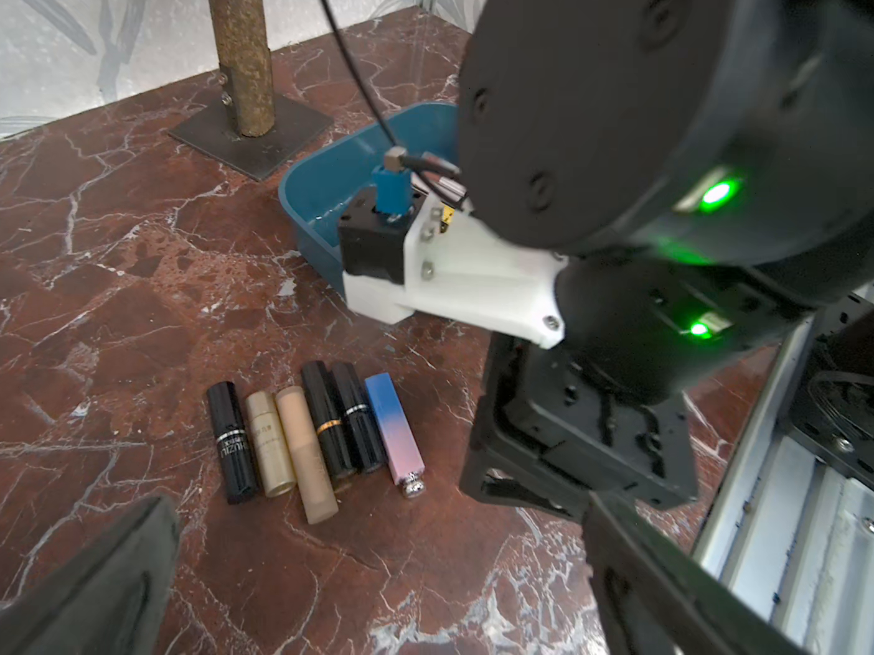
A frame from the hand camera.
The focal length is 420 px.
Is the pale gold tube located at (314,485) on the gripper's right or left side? Left.
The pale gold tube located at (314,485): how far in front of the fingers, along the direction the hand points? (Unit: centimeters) 12.0 cm.
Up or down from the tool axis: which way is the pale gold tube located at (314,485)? Down.
